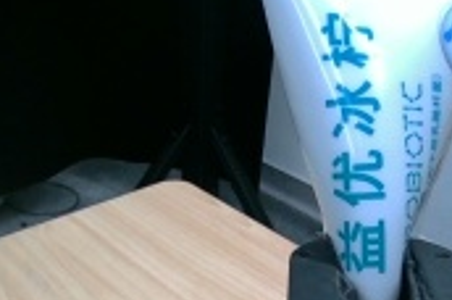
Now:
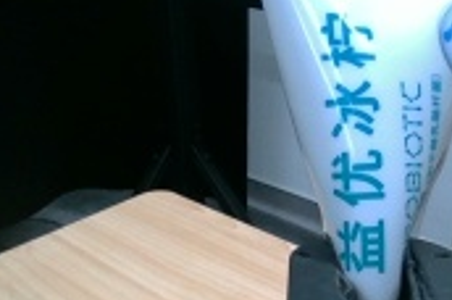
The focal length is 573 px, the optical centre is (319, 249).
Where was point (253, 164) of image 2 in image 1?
[269, 148]
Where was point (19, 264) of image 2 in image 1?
[37, 243]
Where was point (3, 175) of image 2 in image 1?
[23, 137]
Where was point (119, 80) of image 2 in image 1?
[145, 54]
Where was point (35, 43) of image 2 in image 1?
[66, 10]
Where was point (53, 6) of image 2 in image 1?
out of view
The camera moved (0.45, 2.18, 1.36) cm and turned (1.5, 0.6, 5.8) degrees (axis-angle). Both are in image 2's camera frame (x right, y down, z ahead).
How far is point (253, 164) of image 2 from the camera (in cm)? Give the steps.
Match in image 1: (269, 148)
Lens distortion: small
Without the rotation = (269, 148) rotated by (-1.5, -0.6, -5.8) degrees = (254, 169)
Shift in y = 169 - 164 = 5 px, too small to triangulate
Depth by eye ≈ 184.6 cm
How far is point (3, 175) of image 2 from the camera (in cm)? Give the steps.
Match in image 1: (23, 137)
Lens distortion: small
Without the rotation = (23, 137) rotated by (-1.5, -0.6, -5.8) degrees = (8, 183)
Shift in y = 183 - 175 = 8 px, too small to triangulate
Depth by eye ≈ 153.4 cm
